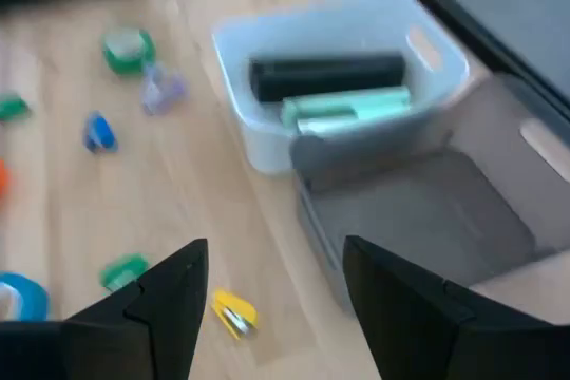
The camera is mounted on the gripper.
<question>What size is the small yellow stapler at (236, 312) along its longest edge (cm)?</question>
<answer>It comes to about 4.0 centimeters.</answer>
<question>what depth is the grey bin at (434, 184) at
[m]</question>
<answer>That's 0.312 meters.</answer>
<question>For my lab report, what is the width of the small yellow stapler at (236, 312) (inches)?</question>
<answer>Maybe 1.0 inches.</answer>
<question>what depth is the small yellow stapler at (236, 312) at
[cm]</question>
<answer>Looks like 25.5 centimeters.</answer>
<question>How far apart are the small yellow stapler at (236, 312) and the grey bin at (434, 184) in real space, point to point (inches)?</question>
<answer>Close to 8.4 inches.</answer>
